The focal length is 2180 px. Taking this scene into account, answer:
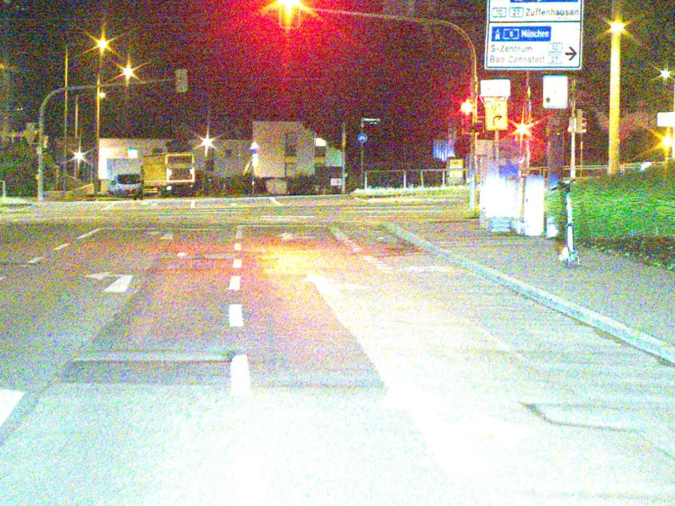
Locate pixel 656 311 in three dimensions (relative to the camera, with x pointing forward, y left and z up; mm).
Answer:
(21943, -3222, -591)

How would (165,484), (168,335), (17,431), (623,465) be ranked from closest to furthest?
(165,484), (623,465), (17,431), (168,335)

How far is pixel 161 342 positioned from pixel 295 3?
39.8 meters

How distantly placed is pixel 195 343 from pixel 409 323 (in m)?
3.12

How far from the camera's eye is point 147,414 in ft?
42.2

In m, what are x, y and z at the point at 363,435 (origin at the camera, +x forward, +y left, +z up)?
(12.12, -0.14, -1.01)

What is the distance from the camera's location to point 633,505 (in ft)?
32.6

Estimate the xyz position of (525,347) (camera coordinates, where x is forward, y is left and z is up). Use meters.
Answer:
(18.65, -1.61, -0.80)

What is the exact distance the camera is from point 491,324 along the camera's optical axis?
67.7 ft

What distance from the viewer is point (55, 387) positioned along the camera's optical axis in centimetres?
1430

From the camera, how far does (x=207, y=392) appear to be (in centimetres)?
1416

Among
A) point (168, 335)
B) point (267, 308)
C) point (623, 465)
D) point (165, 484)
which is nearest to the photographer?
point (165, 484)

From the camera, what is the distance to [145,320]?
66.0 feet

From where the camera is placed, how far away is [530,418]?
43.9 ft

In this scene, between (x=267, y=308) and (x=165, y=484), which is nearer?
(x=165, y=484)

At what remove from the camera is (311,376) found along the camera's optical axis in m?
15.5

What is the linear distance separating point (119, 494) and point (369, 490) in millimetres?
1162

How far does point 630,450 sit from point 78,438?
118 inches

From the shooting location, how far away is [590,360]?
1742 centimetres

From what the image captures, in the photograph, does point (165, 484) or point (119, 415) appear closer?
point (165, 484)

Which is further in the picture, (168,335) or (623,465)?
(168,335)

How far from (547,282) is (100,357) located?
429 inches

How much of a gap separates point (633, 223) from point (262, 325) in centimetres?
1837
